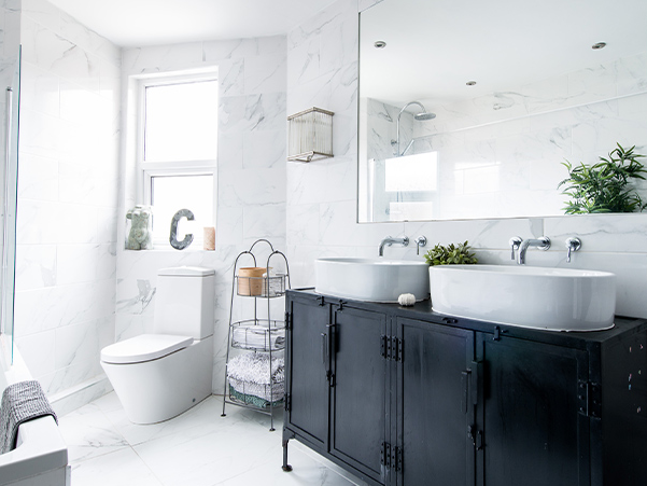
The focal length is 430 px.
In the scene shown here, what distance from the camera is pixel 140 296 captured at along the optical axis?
3.18m

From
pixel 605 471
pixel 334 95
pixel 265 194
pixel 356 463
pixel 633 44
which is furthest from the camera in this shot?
pixel 265 194

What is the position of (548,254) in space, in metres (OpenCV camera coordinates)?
(0.84, 0.04, 1.56)

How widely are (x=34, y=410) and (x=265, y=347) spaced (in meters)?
1.33

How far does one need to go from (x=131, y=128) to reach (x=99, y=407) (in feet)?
6.53

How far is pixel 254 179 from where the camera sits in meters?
2.94

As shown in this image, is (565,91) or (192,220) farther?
(192,220)

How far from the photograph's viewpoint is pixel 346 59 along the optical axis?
2382mm

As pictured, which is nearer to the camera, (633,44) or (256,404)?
(633,44)

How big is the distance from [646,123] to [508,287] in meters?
0.74

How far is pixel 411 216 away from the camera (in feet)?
6.79

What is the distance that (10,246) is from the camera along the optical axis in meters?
1.99

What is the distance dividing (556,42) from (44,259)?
299 centimetres

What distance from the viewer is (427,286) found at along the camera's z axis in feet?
5.71

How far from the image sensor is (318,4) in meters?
2.53

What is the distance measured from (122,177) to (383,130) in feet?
6.98

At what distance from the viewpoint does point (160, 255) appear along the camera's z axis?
3.14 metres

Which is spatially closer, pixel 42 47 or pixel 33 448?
pixel 33 448

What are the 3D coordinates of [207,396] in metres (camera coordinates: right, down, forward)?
(-0.79, 1.05, 2.99)

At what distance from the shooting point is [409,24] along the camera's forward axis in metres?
2.07

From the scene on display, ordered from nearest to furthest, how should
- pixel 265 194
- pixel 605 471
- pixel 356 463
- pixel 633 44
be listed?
pixel 605 471 < pixel 633 44 < pixel 356 463 < pixel 265 194

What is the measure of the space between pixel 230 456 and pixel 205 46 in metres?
2.69

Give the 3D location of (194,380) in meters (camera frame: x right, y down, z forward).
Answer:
(-0.83, 0.89, 2.83)
